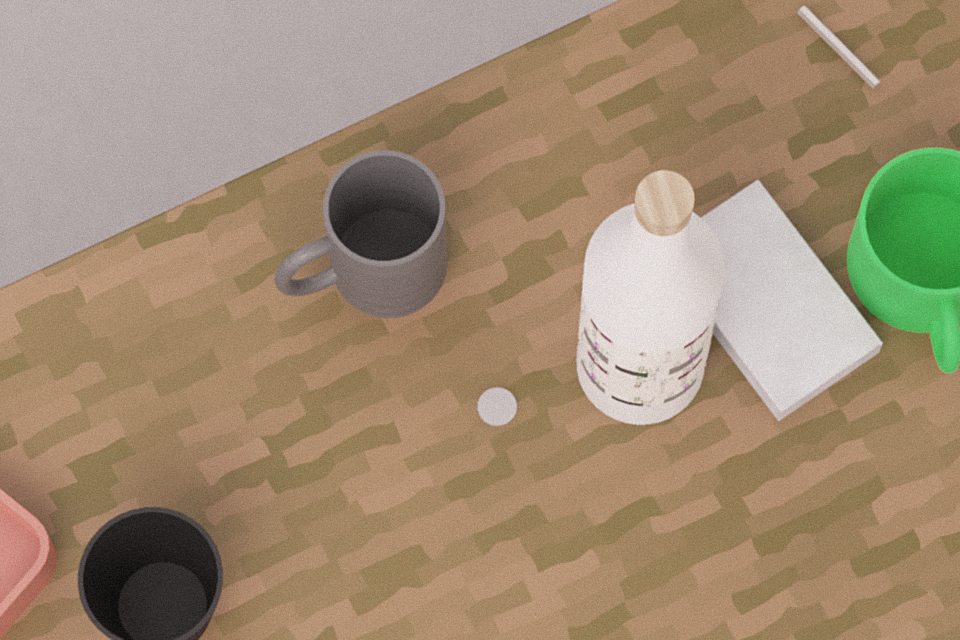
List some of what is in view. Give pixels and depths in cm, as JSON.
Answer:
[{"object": "coin", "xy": [497, 406], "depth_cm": 201.9}, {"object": "cup", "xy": [150, 576], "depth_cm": 198.8}]

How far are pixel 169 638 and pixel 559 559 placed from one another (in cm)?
23.1

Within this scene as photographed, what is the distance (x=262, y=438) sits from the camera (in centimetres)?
201.6

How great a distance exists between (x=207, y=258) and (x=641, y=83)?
28.5cm

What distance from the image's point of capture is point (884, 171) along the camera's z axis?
1.98 metres

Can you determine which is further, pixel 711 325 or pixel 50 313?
pixel 50 313

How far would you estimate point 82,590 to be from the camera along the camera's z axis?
6.267ft

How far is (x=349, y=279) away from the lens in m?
1.99

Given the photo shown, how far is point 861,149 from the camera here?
6.782 ft

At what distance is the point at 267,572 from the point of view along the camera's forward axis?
6.537ft

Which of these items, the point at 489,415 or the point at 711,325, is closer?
the point at 711,325

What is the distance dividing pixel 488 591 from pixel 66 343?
293 millimetres

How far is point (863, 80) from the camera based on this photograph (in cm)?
208.0

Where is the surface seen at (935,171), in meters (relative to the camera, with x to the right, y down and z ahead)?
(0.269, -0.088, 2.016)

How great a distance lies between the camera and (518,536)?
1998 mm

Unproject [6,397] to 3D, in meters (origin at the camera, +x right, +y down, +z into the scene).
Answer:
(-0.281, 0.046, 2.024)

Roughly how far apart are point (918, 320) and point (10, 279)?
3.557 feet

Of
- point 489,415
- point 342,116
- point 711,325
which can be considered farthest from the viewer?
point 342,116
